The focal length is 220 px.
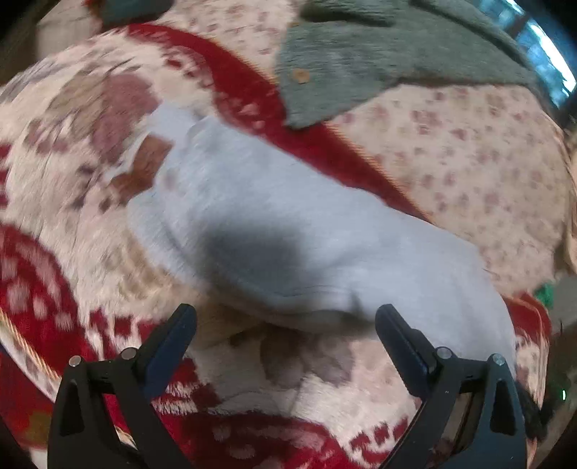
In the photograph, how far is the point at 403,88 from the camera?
1.010 ft

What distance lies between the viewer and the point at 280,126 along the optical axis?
1.073 feet

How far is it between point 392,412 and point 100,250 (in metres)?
0.337

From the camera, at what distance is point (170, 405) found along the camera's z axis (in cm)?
11.6

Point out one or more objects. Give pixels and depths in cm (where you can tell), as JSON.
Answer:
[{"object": "light blue pants", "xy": [307, 235]}, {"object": "grey-green fluffy garment", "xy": [361, 65], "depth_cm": 26.3}]

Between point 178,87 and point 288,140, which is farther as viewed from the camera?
point 288,140

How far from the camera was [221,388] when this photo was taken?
0.139 meters

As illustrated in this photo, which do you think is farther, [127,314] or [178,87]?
[178,87]

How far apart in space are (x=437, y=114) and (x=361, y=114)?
0.560 ft

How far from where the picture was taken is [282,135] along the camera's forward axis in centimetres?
33.2

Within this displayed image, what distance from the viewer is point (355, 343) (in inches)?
7.60

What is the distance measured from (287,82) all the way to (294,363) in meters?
0.388

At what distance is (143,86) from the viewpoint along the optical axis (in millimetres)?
180

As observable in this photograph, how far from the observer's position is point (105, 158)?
0.520ft

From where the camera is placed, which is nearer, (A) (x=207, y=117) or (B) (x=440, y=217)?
(A) (x=207, y=117)

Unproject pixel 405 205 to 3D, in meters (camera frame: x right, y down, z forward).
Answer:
(0.226, -0.070, 0.377)

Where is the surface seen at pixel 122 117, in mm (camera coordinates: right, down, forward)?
(-182, -139, 166)

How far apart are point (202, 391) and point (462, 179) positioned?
1.785 feet
